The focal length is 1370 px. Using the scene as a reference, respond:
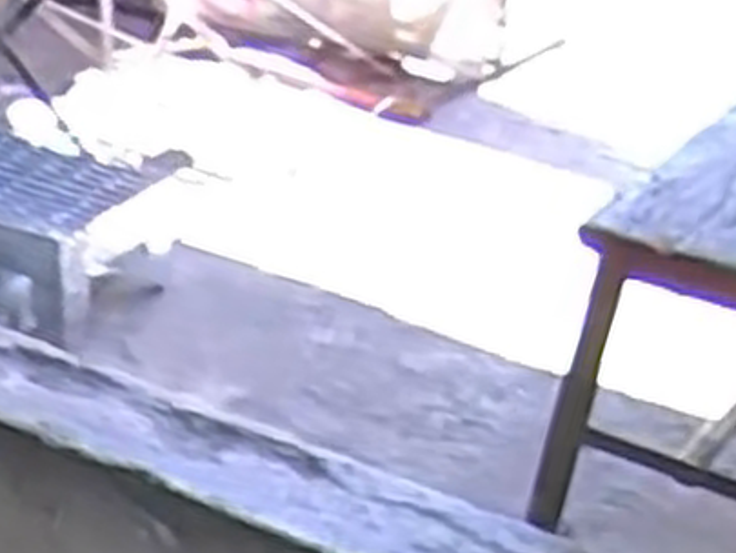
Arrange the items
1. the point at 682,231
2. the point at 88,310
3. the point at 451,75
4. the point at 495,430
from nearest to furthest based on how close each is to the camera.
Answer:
the point at 682,231, the point at 495,430, the point at 88,310, the point at 451,75

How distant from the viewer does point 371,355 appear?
1.721 m

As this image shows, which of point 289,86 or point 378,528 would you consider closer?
point 378,528

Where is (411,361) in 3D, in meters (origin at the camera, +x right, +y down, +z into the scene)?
(0.055, 0.106, 1.714)

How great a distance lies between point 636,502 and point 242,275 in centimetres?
66.2

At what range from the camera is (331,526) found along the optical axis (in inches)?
50.45

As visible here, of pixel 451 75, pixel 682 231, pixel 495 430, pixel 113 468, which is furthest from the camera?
pixel 451 75

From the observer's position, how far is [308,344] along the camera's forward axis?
1785 millimetres

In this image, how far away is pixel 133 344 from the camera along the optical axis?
5.926 ft

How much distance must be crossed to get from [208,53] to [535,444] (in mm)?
1175

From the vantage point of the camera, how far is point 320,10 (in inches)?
100.09

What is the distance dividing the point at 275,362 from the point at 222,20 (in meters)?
1.009

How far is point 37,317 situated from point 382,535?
2.118 ft

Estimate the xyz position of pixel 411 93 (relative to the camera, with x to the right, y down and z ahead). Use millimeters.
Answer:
(77, -318, 2399)

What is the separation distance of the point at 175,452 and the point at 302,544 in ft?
0.633

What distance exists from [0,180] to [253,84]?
2.482 feet

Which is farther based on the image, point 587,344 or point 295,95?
point 295,95

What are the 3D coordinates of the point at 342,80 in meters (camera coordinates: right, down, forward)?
(-0.044, -0.348, 2.461)

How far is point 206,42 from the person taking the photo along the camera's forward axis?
8.006 feet

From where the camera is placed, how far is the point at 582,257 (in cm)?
223.7

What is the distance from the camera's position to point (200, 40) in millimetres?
2414

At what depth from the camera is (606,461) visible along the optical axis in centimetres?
145.6

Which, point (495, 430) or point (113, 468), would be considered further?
point (495, 430)
